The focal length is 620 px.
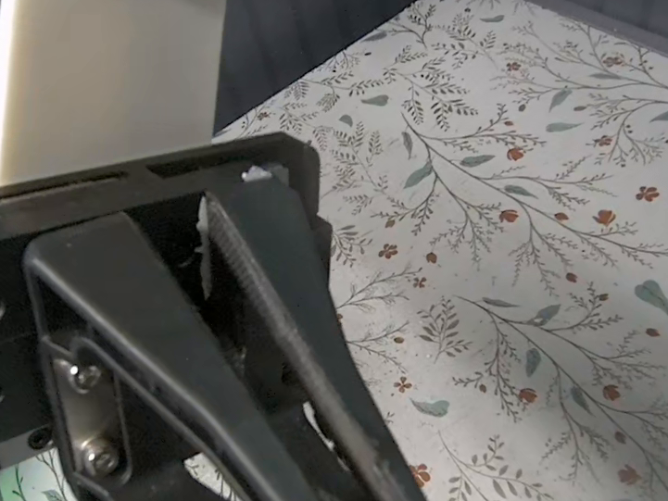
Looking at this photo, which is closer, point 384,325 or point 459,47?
point 384,325

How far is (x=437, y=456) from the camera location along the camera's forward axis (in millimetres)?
418

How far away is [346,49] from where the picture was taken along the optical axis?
0.86 meters

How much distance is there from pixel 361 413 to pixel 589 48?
0.65m

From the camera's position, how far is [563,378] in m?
0.43

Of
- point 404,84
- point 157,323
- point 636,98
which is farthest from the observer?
point 404,84

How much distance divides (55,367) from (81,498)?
0.102 feet

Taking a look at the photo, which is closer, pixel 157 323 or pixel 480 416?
pixel 157 323

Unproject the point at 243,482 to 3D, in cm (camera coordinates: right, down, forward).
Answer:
(-1.5, 3.5, 9.5)

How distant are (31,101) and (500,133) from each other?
0.54m

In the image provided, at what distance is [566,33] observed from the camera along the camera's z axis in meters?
0.69

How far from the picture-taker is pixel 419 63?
0.72 metres

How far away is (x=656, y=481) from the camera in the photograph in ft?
1.23

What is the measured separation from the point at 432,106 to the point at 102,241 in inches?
23.18

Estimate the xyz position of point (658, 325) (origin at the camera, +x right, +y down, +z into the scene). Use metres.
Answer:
(0.228, 0.051, 0.446)

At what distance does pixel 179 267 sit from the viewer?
0.442 feet

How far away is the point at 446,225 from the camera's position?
55.6 cm

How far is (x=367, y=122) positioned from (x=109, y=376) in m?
0.58

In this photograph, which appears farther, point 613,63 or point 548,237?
point 613,63

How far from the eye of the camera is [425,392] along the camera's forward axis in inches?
17.80

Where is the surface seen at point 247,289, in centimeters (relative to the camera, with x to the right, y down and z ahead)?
(-1.8, 0.8, 12.4)

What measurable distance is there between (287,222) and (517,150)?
0.50 m

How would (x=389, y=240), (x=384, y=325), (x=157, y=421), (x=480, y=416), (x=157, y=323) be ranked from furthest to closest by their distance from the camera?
(x=389, y=240) → (x=384, y=325) → (x=480, y=416) → (x=157, y=421) → (x=157, y=323)
